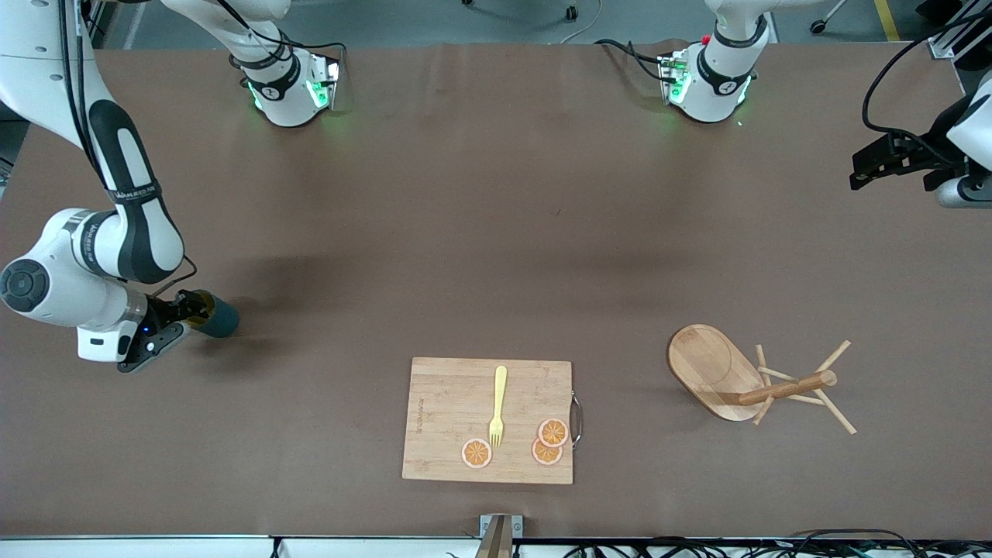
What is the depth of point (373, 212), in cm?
120.5
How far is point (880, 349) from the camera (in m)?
1.068
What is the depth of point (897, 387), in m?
1.038
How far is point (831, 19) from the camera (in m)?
2.420
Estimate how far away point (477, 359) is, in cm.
106.3
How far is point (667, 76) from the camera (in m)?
1.312
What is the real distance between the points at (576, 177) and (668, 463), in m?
0.663
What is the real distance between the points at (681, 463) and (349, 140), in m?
1.053
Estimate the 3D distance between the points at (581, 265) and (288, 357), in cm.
66.5
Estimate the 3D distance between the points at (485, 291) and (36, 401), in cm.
95.2
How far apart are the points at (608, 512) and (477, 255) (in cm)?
59.2
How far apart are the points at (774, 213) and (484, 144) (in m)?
0.701
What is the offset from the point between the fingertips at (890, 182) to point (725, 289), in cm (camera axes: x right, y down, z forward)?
-0.1, 14.6, 47.0
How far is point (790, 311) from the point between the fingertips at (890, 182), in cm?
50.7
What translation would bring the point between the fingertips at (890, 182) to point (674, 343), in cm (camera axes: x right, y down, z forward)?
-12.9, 25.9, 42.1
